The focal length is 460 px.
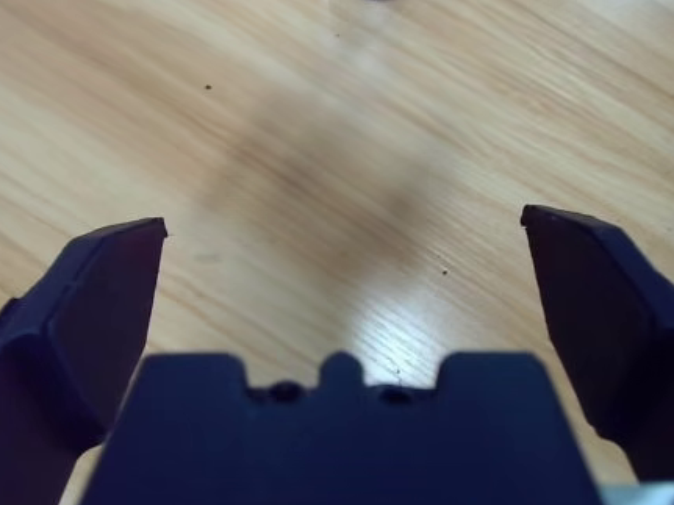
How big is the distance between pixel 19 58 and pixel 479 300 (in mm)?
281

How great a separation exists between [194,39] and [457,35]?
143mm

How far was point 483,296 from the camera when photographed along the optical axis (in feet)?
0.806

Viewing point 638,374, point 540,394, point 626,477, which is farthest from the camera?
point 626,477

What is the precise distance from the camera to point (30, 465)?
7.2 cm

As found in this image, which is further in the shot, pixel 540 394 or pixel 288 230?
pixel 288 230

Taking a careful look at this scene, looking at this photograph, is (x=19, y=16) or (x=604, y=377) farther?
(x=19, y=16)

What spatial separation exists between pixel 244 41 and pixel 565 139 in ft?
0.594

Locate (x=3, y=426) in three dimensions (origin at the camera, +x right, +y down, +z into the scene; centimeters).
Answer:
(-4.8, 2.5, 6.7)

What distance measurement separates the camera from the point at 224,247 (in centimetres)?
24.7

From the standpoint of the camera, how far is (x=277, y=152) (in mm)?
248

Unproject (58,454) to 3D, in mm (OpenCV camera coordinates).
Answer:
(-47, 34, 79)

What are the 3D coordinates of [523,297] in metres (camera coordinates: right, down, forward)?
(0.098, 0.024, 0.246)

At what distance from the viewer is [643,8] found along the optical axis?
24.9 centimetres

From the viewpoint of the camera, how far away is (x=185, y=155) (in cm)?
24.8

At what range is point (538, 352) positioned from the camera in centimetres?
24.4

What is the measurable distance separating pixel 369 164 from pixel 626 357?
0.185m

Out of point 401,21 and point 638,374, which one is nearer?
point 638,374

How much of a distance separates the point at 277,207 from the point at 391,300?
79mm

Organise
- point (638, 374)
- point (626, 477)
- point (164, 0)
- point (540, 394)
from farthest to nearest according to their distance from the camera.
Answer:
point (164, 0) → point (626, 477) → point (638, 374) → point (540, 394)

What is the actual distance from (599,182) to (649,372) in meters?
0.203

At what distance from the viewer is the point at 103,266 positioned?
0.292 feet

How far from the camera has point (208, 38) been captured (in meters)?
0.250
